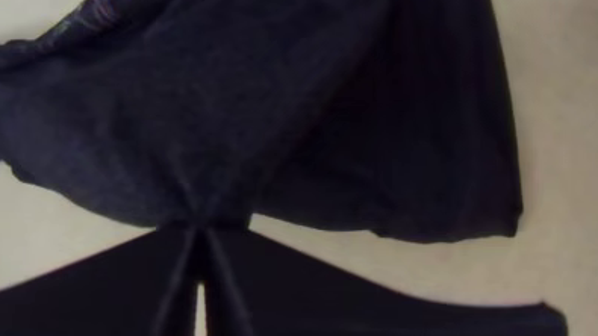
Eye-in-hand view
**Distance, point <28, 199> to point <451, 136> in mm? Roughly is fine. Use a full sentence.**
The Euclidean distance from point <28, 199> to point <451, 136> measures 304 millimeters.

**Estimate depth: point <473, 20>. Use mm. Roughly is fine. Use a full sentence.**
The distance from the camera to point <473, 20> is 272 millimeters.

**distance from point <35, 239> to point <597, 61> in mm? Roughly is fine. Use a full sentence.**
Point <35, 239> and point <597, 61> are 391 millimeters apart.

